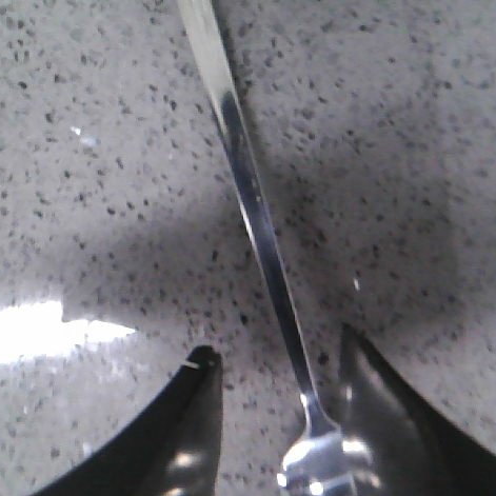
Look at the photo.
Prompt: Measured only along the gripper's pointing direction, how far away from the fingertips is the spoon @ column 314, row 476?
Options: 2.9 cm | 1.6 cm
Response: 2.9 cm

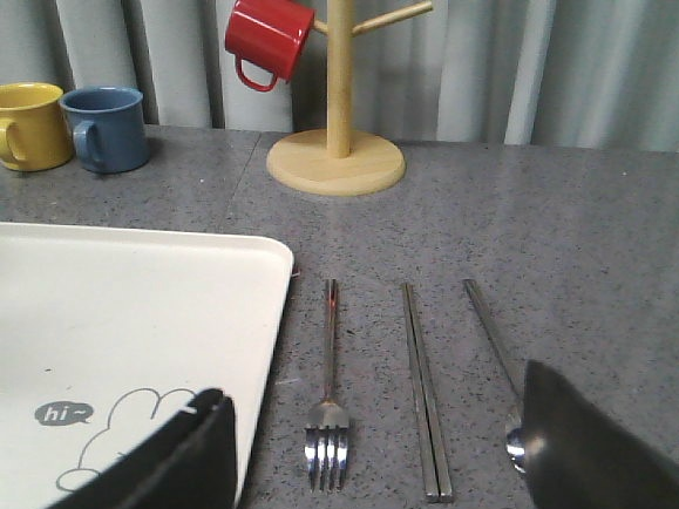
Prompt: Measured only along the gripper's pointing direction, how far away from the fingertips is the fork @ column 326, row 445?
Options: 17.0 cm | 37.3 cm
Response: 17.0 cm

